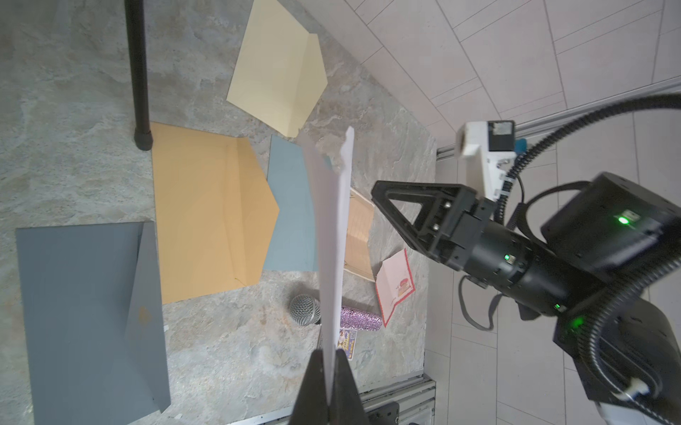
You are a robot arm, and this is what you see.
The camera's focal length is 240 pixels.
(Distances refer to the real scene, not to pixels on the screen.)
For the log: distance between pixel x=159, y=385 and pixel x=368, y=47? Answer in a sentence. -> The actual distance between pixel x=159, y=385 and pixel x=368, y=47 is close to 68.7 cm.
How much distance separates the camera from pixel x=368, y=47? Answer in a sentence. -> The estimated depth of pixel x=368, y=47 from the camera is 54.3 cm.
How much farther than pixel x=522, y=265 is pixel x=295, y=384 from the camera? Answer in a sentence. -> In this image, pixel x=295, y=384 is behind pixel x=522, y=265 by roughly 20.1 cm.
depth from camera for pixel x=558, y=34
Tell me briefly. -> Pixel x=558, y=34 is at a depth of 45.0 cm.
